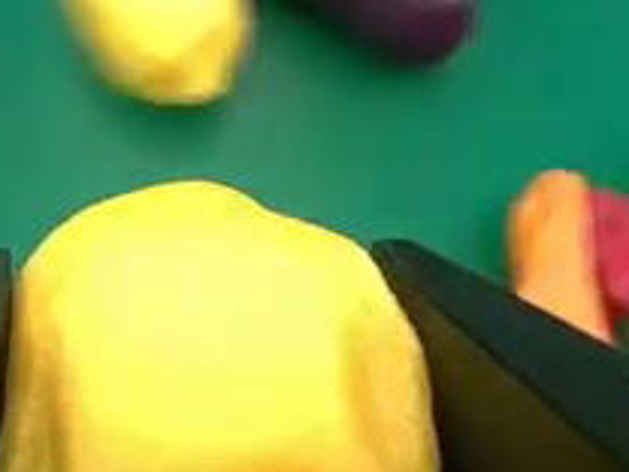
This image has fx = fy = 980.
Quick one: depth of the lemon at (x=210, y=422) (inches)? Answer in JSON. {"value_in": 3.1}
Quick one: depth of point (x=470, y=59) (inches)? Answer in JSON. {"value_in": 14.9}
Quick one: depth of point (x=240, y=361) (inches)? Answer in JSON. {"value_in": 3.3}
Quick one: depth of point (x=207, y=464) (inches)? Answer in JSON. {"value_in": 3.1}
Quick one: depth of point (x=355, y=113) (inches)? Answer in JSON. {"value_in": 14.2}
